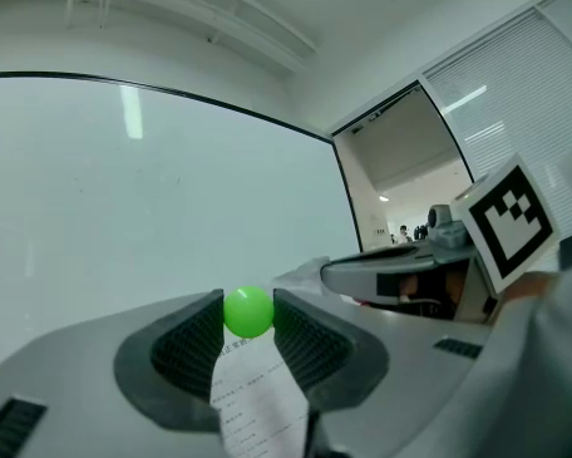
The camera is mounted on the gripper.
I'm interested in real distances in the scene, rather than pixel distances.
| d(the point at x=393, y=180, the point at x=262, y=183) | 124.3 inches |
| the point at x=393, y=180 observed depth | 114.9 inches |
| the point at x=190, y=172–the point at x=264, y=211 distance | 6.9 inches |
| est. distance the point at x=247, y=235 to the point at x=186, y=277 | 5.6 inches |
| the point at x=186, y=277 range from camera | 11.0 inches |
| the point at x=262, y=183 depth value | 16.5 inches |
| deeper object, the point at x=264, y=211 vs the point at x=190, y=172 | The point at x=264, y=211 |
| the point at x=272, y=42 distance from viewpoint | 53.0 inches |
